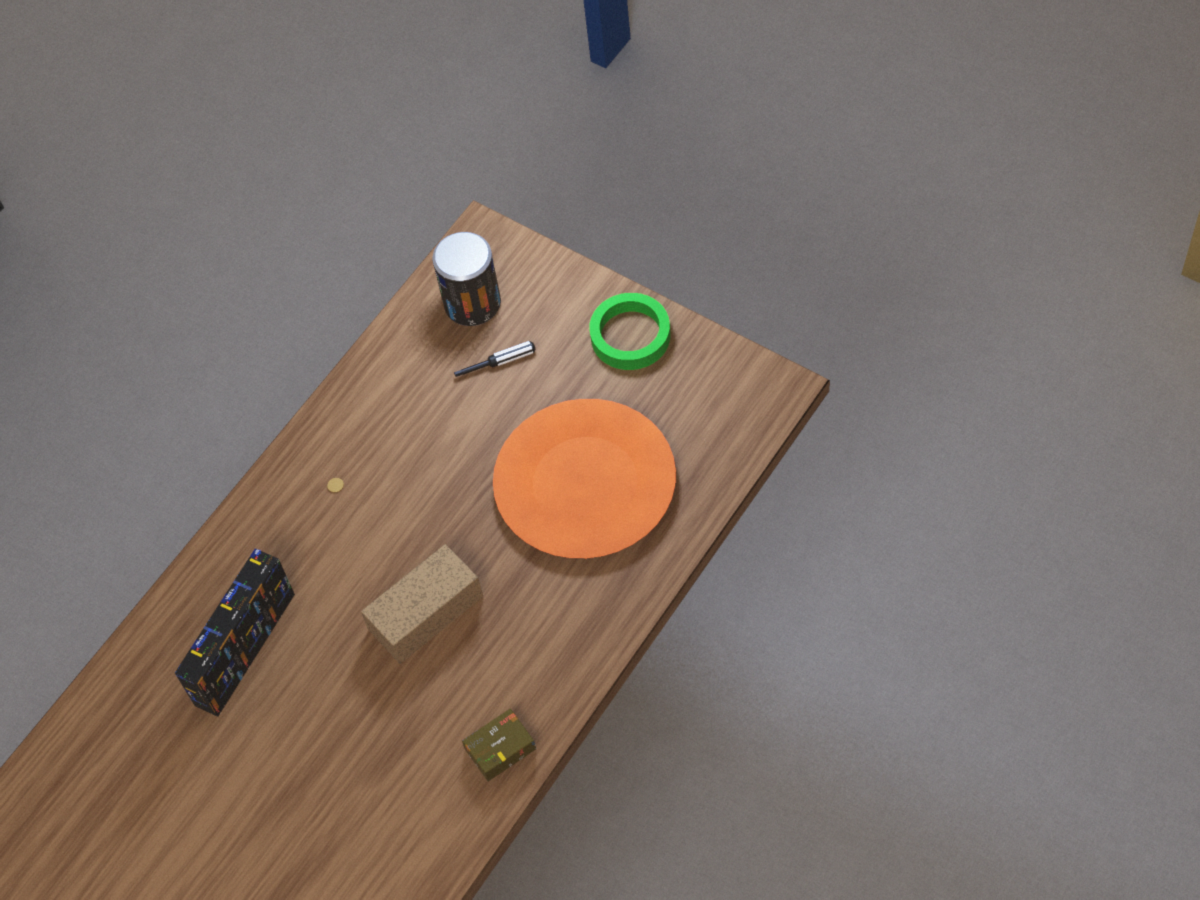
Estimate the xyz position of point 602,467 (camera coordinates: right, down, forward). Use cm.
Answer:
(0.3, 2.1, 254.2)

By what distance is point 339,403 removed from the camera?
262.3 cm

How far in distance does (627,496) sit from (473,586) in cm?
22.6

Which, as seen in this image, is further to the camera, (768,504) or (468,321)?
(768,504)

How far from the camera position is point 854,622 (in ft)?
11.340

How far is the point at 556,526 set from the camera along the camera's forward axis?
2.503 meters

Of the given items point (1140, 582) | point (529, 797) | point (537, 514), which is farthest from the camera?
point (1140, 582)

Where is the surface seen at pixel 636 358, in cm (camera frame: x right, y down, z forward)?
(4.6, -11.4, 259.5)

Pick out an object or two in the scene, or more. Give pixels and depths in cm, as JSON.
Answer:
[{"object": "plate", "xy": [584, 478], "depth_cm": 253.6}, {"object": "box", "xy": [235, 632], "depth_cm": 237.4}]

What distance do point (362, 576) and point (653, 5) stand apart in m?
2.013

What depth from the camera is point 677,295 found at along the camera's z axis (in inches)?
150.15

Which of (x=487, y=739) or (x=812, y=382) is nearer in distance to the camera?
(x=487, y=739)

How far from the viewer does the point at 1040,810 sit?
327.0 centimetres

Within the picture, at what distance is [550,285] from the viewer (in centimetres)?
269.0

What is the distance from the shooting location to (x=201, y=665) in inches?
92.36

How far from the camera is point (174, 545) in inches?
142.83

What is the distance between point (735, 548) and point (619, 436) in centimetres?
102.2

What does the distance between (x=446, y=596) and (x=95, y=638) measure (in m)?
1.330
